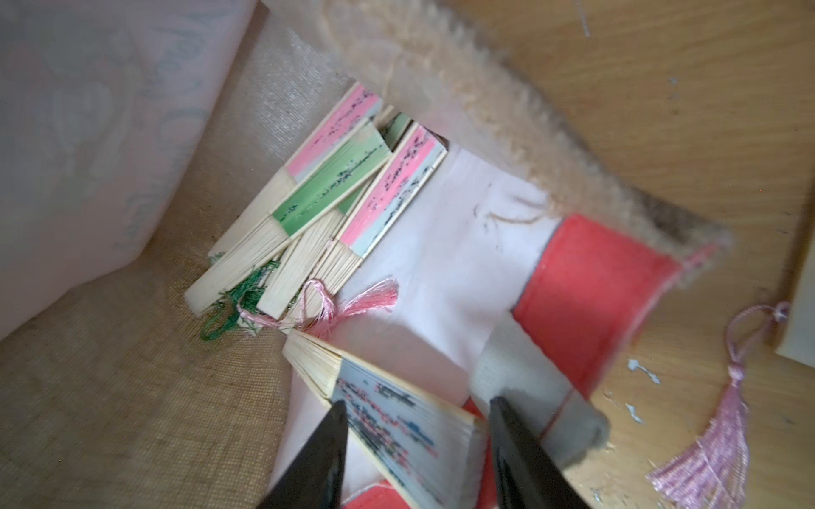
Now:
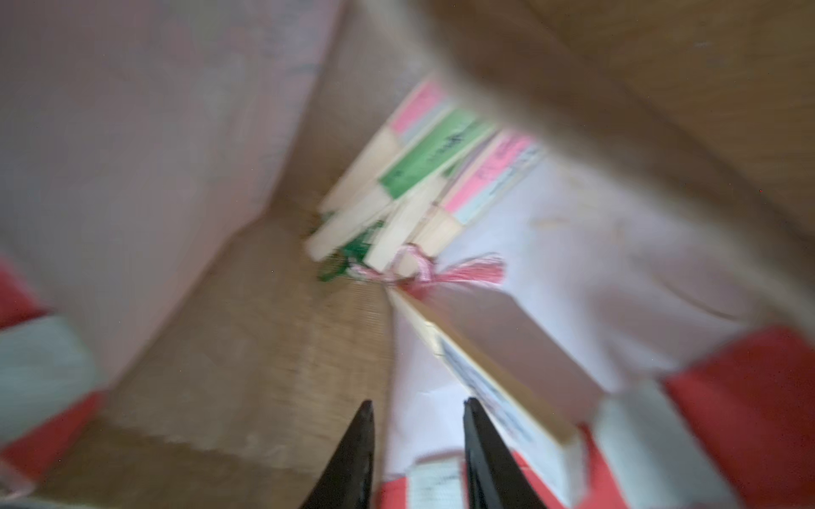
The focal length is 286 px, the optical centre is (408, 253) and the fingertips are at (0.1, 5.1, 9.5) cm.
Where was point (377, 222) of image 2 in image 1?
[271, 262]
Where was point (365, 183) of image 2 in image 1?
[258, 220]
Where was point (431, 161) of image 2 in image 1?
[326, 196]
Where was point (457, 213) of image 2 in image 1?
[354, 245]
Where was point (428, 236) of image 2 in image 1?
[328, 271]
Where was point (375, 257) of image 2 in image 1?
[270, 301]
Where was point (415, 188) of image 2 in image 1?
[312, 224]
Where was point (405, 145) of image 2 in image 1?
[300, 181]
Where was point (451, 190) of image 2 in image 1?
[346, 223]
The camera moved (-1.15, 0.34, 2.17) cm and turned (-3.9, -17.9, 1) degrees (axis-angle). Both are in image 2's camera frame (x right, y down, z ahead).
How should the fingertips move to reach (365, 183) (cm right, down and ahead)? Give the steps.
Match in image 1: (258, 220)
Lens distortion: small, but non-square pixels can throw off triangulation
Estimated depth ≈ 23.4 cm
Right of the camera ≈ -3.5 cm
Down from the camera ≈ -5.4 cm
Offset = (right, down, depth) - fingertips = (-3.5, -5.4, 23.4) - (0.1, 5.1, 9.5) = (-3.6, -10.5, 13.9) cm
Between the fingers? no
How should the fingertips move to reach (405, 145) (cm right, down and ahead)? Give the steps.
Match in image 1: (300, 181)
Lens distortion: small, but non-square pixels can throw off triangulation
Estimated depth ≈ 20.7 cm
Right of the camera ≈ -0.2 cm
Down from the camera ≈ -7.3 cm
Offset = (right, down, depth) - fingertips = (-0.2, -7.3, 20.7) - (0.1, 5.1, 9.5) = (-0.3, -12.4, 11.2) cm
Between the fingers? no
